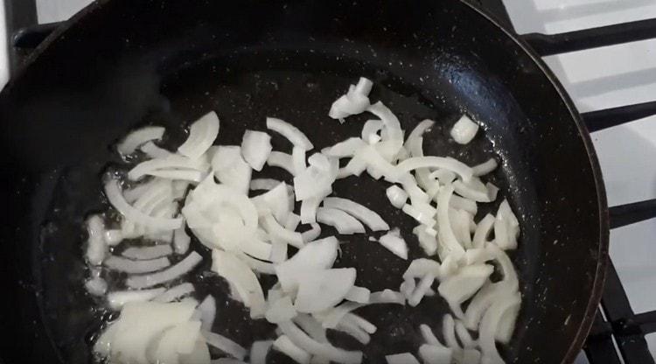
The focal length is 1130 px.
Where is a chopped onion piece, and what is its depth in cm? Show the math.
Pixel: (136, 213)
Endpoints: (105, 192), (172, 229)
Span in pixels = √((172 − 105)² + (229 − 192)²) = 77 px
Real span ≈ 3.4 cm
Distance = focal length × real span ÷ span in pixels = 1130 × 3.4 ÷ 77 = 49.9 cm
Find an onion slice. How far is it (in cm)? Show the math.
Pixel: (200, 136)
Endpoints: (186, 156), (215, 113)
Span in pixels = √((215 − 186)² + (156 − 113)²) = 52 px
Real span ≈ 2.4 cm
Distance = focal length × real span ÷ span in pixels = 1130 × 2.4 ÷ 52 = 52.2 cm
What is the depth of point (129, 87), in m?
0.525
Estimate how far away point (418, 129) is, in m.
0.536
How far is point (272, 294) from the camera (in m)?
0.488
